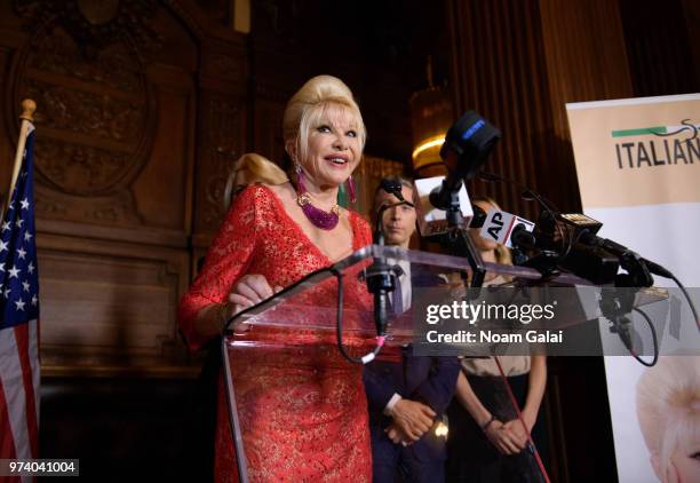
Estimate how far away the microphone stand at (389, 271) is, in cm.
76.4
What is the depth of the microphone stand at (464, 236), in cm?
87.8
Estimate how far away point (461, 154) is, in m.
0.82
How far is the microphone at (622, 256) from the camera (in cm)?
99.2
